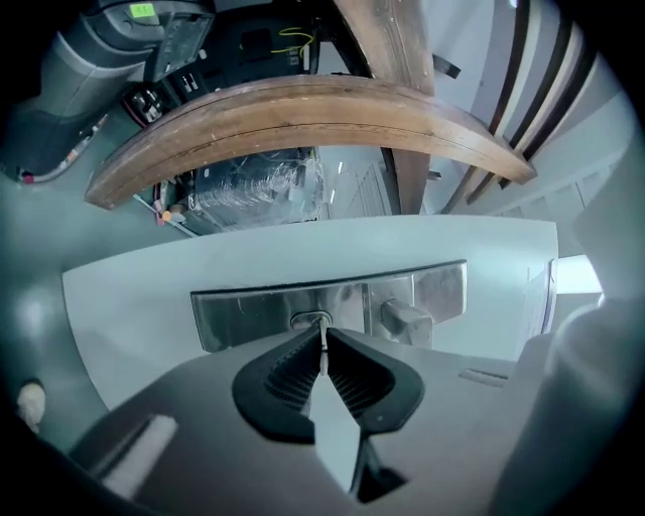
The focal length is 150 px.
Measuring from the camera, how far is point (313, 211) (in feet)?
3.408

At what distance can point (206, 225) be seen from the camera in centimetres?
92.0

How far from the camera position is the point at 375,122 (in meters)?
0.309

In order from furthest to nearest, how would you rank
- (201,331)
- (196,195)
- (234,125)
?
(196,195), (234,125), (201,331)

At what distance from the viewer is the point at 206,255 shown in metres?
0.149

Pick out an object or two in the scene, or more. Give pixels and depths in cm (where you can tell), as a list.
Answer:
- thin silver key [324,343]
- steel lock plate [242,314]: 14.4 cm

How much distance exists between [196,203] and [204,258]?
2.848ft

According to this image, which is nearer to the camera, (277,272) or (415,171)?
(277,272)

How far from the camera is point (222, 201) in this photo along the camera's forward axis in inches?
29.03

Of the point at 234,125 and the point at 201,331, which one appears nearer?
the point at 201,331

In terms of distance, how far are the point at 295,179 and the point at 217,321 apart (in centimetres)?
77.6

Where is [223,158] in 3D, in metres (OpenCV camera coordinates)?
(-0.290, -0.286, 0.357)

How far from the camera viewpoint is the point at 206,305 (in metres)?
0.141

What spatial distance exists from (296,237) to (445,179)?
337.9 cm

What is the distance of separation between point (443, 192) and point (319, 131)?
127.02 inches

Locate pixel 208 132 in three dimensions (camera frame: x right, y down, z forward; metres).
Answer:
(-0.280, -0.305, 0.259)

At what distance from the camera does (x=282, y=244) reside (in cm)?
15.5

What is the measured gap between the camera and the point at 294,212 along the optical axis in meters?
0.990
